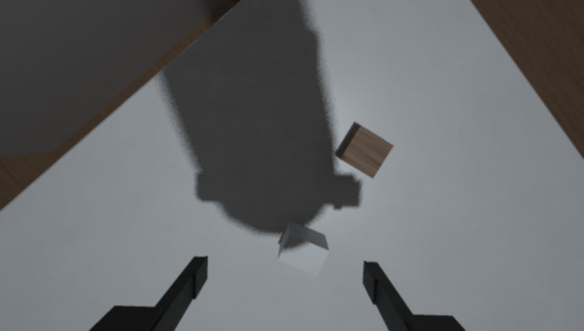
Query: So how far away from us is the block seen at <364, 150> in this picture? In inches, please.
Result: 9.3
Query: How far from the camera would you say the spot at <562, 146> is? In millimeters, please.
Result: 263
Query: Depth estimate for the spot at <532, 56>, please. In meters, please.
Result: 1.070
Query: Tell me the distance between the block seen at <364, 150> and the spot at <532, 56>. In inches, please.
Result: 45.1
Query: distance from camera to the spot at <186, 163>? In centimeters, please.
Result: 26.7
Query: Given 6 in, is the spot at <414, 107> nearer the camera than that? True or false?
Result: false
